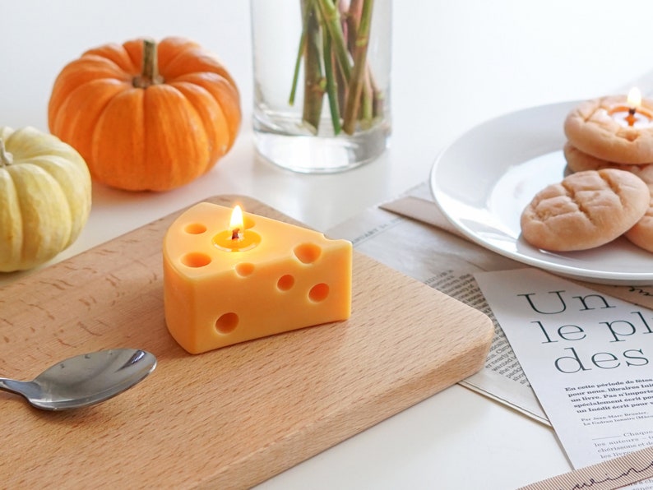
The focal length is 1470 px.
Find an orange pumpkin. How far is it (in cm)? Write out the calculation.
Position in the image: (146, 112)
Opposite edges: (48, 108), (240, 115)
Span in the image = √((240 - 48)² + (115 - 108)²) = 192 px
Real span ≈ 9.1 cm
Depth = focal length · real span / span in the image = 1470 · 9.1 / 192 = 69.7 cm
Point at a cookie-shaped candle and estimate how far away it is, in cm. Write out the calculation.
Position in the image: (585, 210)
Opposite edges: (522, 231), (647, 188)
Span in the image = √((647 - 522)² + (231 - 188)²) = 132 px
Real span ≈ 5.7 cm
Depth = focal length · real span / span in the image = 1470 · 5.7 / 132 = 63.5 cm
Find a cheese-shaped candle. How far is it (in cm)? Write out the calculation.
Position in the image: (248, 278)
Opposite edges: (164, 278), (350, 278)
Span in the image = 350 - 164 = 186 px
Real span ≈ 7.3 cm
Depth = focal length · real span / span in the image = 1470 · 7.3 / 186 = 57.7 cm
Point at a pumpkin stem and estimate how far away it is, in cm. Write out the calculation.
Position in the image: (148, 67)
Opposite edges: (145, 88), (151, 39)
Span in the image = √((151 - 145)² + (88 - 39)²) = 49 px
Real span ≈ 2.3 cm
Depth = focal length · real span / span in the image = 1470 · 2.3 / 49 = 69.0 cm
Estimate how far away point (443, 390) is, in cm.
58.3
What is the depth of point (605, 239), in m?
0.627
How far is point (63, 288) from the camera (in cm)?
62.0
